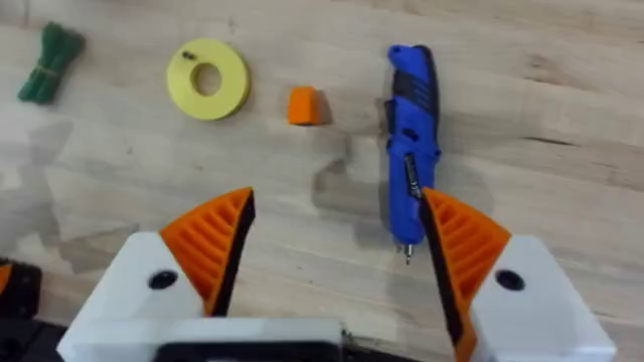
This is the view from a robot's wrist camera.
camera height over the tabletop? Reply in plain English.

The camera is 0.419 metres above the tabletop.

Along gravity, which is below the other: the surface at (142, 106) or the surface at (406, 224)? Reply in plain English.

Of the surface at (142, 106) and the surface at (406, 224), the surface at (142, 106) is lower.

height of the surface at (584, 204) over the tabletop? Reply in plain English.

The surface at (584, 204) is 0.000 metres above the tabletop.

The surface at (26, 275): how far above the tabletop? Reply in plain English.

Measured up from the tabletop, the surface at (26, 275) is at 0.016 metres.

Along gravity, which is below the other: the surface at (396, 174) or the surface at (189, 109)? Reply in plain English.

Of the surface at (396, 174) and the surface at (189, 109), the surface at (189, 109) is lower.

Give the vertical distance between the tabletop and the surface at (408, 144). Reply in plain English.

The surface at (408, 144) is 0.040 metres above the tabletop.

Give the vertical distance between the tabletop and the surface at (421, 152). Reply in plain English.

The surface at (421, 152) is 0.040 metres above the tabletop.

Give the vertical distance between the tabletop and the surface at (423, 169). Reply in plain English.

The surface at (423, 169) is 0.040 metres above the tabletop.

